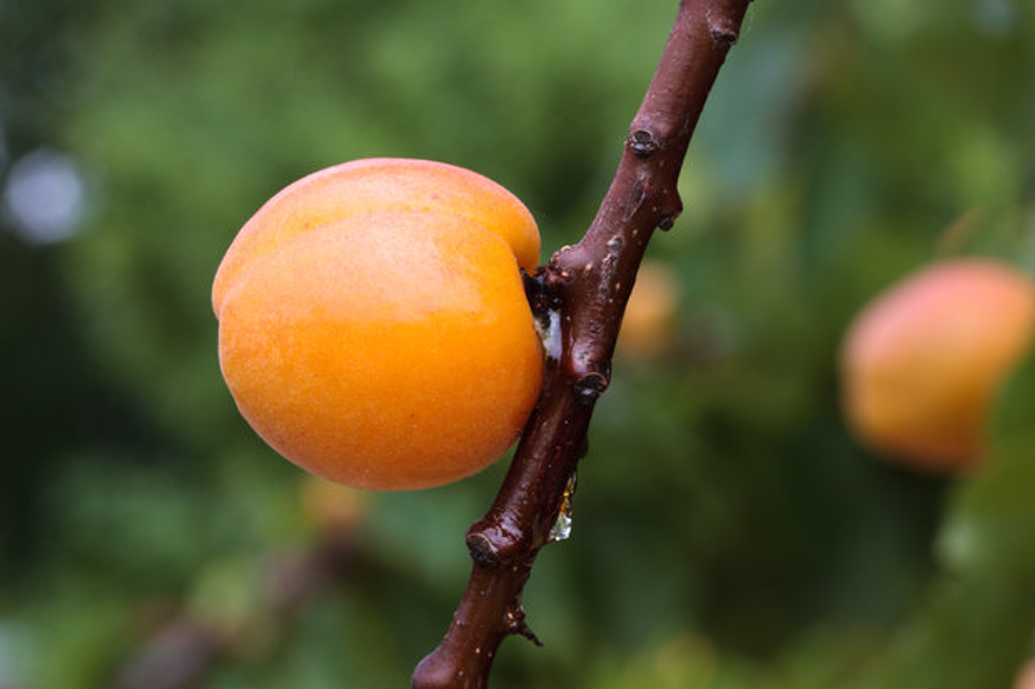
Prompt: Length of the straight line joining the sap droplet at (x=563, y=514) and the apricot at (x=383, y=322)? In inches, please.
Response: 1.4 inches

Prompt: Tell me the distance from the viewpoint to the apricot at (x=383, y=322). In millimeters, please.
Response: 270 millimeters

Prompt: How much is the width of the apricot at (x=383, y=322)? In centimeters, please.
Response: 4.6 centimeters

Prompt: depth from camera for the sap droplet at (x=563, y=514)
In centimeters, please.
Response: 27.1 centimeters

